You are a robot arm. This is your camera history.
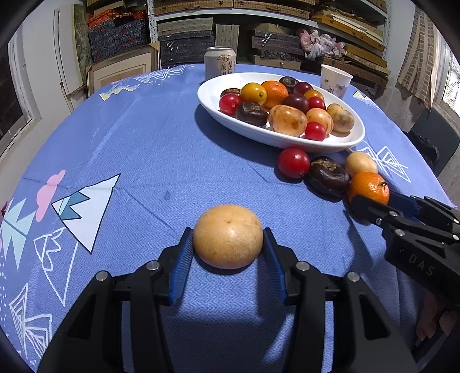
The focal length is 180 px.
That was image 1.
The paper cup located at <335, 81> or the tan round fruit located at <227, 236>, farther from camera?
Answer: paper cup
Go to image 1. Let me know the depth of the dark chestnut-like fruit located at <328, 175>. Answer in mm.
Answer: 141
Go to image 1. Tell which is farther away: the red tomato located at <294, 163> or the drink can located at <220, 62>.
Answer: drink can
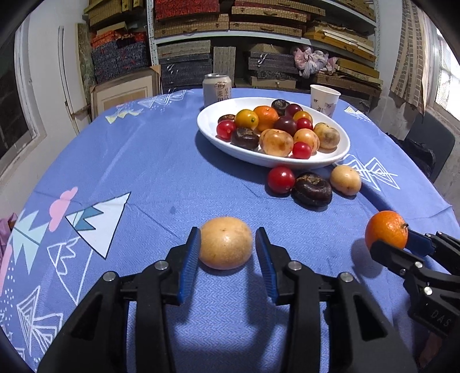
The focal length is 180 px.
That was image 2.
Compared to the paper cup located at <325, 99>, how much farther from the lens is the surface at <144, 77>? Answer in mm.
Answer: 681
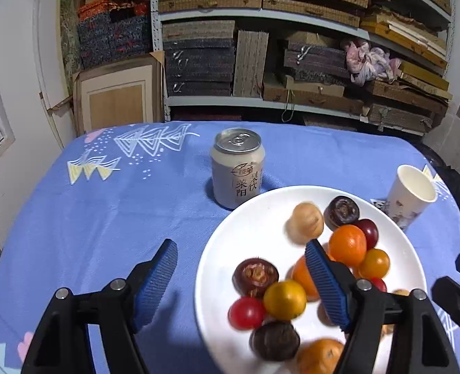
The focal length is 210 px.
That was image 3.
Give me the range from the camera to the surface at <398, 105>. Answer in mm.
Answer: 903
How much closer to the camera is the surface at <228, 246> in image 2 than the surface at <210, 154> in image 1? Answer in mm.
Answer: 68
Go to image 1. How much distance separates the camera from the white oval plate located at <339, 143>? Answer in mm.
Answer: 147
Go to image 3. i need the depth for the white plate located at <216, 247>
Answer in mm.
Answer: 197
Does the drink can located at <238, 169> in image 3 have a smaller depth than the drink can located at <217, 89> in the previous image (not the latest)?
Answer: Yep
